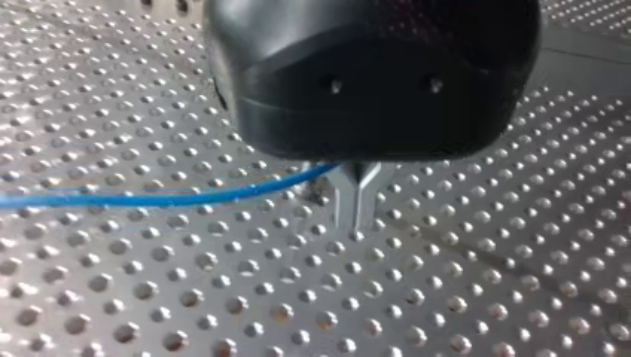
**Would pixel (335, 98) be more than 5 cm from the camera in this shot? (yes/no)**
Yes

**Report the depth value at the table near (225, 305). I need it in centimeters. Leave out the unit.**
19.6

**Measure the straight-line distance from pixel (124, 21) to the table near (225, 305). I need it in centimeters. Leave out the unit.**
25.9

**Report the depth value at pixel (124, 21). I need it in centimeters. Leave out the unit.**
34.7

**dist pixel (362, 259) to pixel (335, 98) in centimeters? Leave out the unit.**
15.0

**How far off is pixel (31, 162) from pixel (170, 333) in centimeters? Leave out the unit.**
12.7

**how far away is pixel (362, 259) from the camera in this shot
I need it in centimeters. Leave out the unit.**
22.0

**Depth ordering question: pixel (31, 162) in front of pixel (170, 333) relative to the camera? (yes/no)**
No

